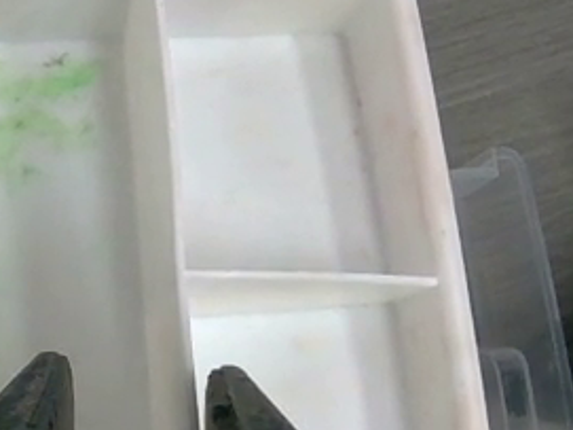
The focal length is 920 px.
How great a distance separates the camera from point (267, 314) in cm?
19.3

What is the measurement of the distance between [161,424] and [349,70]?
3.39 inches

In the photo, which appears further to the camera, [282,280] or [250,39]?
[250,39]

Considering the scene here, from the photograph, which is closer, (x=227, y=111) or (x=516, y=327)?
(x=227, y=111)

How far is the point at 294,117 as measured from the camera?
20.1 centimetres

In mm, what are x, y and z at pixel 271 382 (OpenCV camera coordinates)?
(-3, 35, 190)

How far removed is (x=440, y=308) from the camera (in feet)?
0.609

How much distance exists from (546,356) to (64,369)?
330mm

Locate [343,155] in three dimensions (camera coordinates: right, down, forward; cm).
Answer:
(1.1, -1.2, 20.2)

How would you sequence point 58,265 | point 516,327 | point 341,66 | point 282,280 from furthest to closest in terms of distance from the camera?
1. point 516,327
2. point 341,66
3. point 58,265
4. point 282,280

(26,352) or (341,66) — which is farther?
(341,66)

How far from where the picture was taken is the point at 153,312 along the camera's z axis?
172mm

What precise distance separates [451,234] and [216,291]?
0.051 metres

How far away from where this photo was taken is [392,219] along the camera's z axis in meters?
0.194

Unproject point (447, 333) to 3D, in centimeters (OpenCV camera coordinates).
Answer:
(3.1, 2.3, 18.5)

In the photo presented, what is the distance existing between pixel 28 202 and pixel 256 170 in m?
0.049

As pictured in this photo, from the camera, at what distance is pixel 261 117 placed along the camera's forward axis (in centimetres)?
19.9

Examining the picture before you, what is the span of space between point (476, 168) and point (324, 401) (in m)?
0.266

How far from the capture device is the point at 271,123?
7.86 inches

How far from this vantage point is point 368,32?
0.196 metres

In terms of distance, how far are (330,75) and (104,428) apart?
0.295 ft

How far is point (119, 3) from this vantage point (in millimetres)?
181

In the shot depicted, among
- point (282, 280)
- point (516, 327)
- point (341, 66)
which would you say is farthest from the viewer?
point (516, 327)
